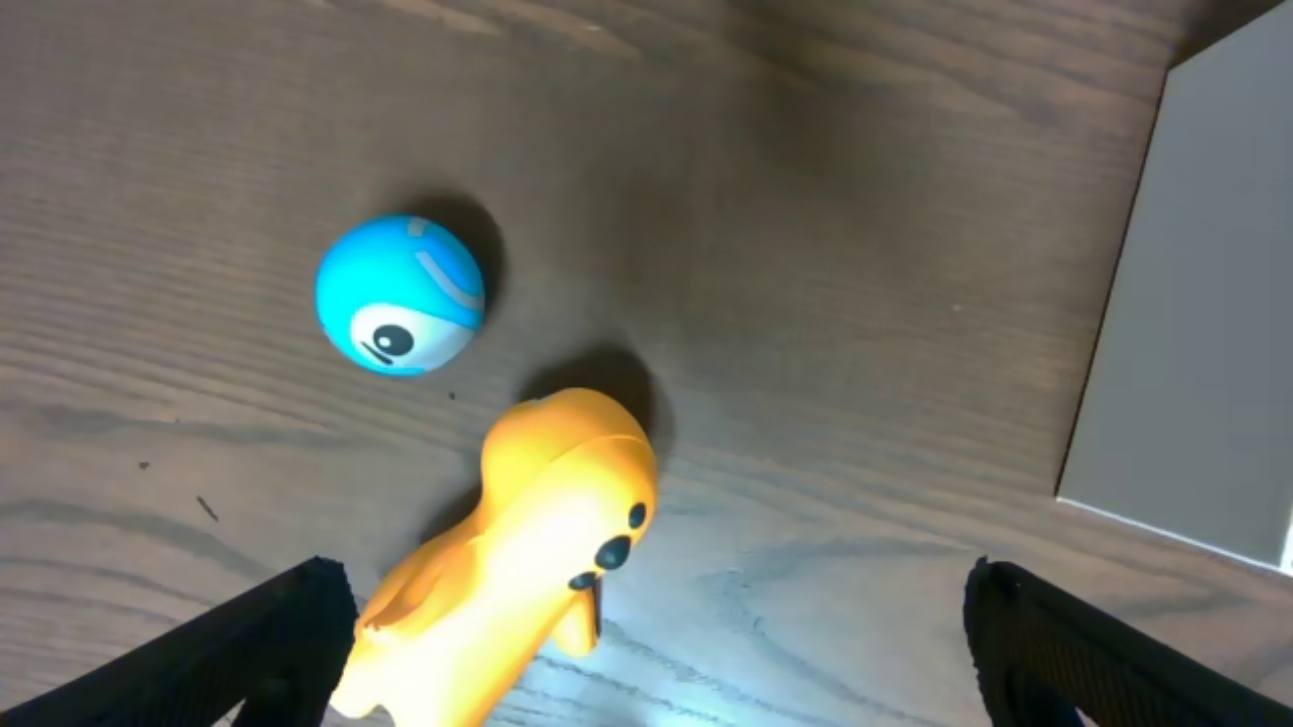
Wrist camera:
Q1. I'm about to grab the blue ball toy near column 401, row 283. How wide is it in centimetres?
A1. roughly 5.5 centimeters

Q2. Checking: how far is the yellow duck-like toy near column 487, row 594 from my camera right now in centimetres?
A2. roughly 21.0 centimeters

